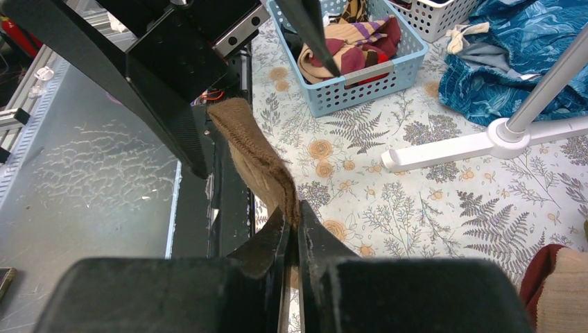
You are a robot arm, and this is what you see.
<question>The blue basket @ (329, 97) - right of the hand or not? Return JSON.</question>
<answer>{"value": true}</answer>
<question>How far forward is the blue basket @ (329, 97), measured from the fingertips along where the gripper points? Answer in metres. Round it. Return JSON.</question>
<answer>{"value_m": 0.33}</answer>
